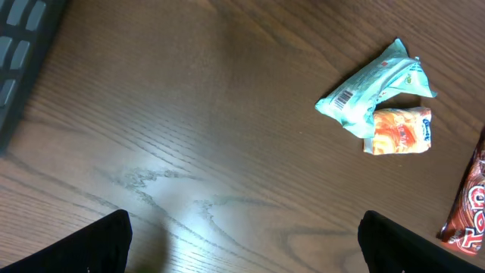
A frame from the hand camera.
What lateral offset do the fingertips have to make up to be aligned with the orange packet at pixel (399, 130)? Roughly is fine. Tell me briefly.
Around 18 centimetres to the right.
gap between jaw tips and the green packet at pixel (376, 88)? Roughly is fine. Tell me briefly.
24 centimetres away.
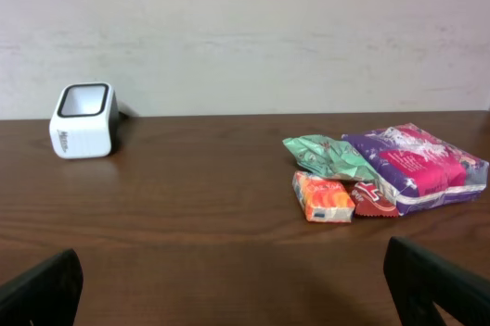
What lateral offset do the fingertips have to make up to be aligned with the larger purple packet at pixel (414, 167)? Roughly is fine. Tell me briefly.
Around 21 centimetres to the right.
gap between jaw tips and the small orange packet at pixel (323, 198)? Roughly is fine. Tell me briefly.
27 centimetres away.
